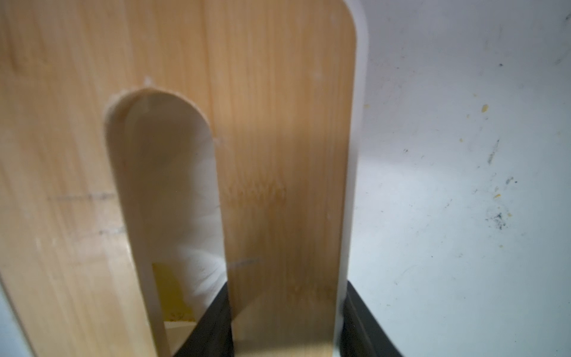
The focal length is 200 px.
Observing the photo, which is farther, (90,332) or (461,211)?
(461,211)

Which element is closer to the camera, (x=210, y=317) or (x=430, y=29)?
(x=210, y=317)

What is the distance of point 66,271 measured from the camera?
0.073 metres

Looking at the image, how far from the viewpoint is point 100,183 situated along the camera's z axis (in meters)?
0.065

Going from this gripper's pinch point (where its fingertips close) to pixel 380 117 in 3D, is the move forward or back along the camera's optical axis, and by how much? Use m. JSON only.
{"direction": "forward", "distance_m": 0.073}

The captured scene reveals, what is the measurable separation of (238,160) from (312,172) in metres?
0.023

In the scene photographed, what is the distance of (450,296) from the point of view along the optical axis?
0.214m

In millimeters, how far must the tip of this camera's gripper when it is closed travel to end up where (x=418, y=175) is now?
157

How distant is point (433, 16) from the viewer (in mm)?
155

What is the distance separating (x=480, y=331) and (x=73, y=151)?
0.374m

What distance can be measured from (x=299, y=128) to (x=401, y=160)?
0.505 feet

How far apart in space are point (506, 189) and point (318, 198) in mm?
239

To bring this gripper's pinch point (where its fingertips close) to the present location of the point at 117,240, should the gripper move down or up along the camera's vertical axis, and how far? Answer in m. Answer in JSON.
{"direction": "up", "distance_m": 0.030}

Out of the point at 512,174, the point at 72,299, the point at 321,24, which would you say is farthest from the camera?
the point at 512,174

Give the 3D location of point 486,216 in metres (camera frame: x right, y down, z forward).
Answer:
(0.198, 0.036, 0.196)

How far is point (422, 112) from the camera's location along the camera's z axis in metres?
0.170

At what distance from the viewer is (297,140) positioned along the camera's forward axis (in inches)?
2.37

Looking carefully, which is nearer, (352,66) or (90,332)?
(352,66)

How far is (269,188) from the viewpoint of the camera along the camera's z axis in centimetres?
6.3

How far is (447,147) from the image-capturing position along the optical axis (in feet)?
0.584

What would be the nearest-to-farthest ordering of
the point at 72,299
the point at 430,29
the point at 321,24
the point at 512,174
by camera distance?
the point at 321,24
the point at 72,299
the point at 430,29
the point at 512,174

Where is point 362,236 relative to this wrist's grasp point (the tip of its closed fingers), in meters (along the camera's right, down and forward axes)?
(0.073, 0.001, 0.095)

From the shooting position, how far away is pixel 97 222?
68mm

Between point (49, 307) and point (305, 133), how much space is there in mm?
116

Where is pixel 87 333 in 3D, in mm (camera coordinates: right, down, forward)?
(-79, 58, 80)

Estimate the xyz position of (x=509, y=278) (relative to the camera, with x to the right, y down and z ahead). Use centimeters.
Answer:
(24.2, 10.2, 21.5)

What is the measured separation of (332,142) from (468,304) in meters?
0.281
